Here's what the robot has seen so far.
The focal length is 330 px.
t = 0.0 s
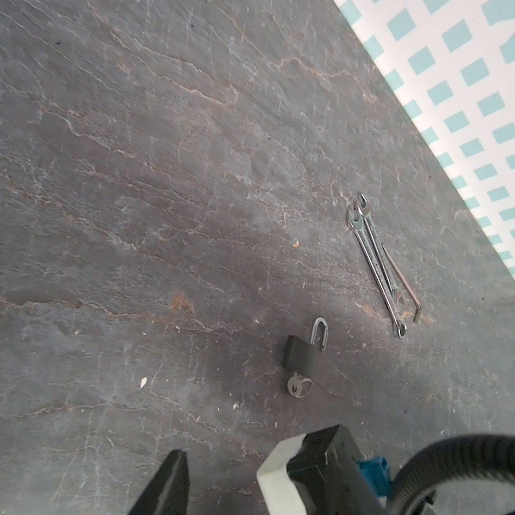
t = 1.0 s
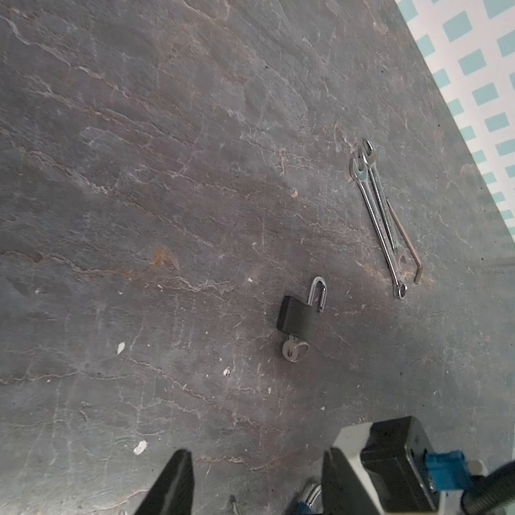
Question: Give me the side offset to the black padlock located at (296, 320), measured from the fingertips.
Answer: right 0.039 metres

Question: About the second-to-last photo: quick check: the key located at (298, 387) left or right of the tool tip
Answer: right

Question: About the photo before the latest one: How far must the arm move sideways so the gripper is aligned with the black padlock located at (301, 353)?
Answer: right 0.047 metres

